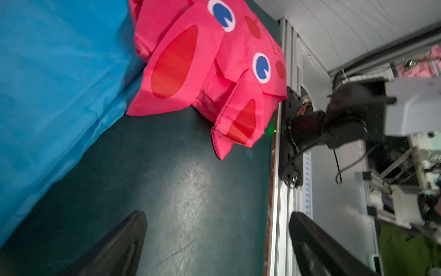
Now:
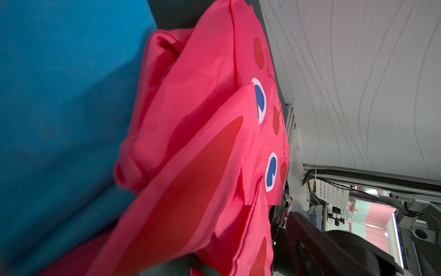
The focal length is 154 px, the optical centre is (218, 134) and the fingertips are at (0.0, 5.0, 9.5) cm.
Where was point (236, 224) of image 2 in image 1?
[226, 93]
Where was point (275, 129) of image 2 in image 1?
[255, 34]
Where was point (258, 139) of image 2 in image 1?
[233, 41]
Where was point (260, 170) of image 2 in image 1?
[244, 64]
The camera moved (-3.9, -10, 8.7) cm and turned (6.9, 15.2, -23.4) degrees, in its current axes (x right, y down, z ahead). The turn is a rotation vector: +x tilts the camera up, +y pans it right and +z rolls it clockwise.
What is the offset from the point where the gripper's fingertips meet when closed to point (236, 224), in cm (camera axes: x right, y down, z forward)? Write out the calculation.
Same point in image 1: (226, 93)
Lens distortion: small, but non-square pixels can throw off triangulation
Depth by eye ≈ 13.2 cm
Right of the camera ≈ 1.5 cm
Down from the camera ≈ 7.2 cm
From the fingertips = (right, down, depth) - fingertips = (1.5, 7.2, 13.2) - (0.0, 5.0, 9.5) = (1.5, 2.2, 3.7) cm
Between the fingers? no
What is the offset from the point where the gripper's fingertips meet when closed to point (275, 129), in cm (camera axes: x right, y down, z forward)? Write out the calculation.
Same point in image 1: (255, 34)
Lens distortion: small, but non-square pixels can throw off triangulation
Depth by eye ≈ 22.1 cm
Right of the camera = (x - centre x) × depth / focal length = (275 - 218) × 22.1 / 154 = 8.2 cm
Down from the camera = (y - centre y) × depth / focal length = (129 - 134) × 22.1 / 154 = -0.7 cm
From the fingertips = (right, down, depth) - fingertips = (8.2, -0.7, 22.1) - (0.0, 5.0, 9.5) = (8.2, -5.7, 12.6) cm
Between the fingers? no
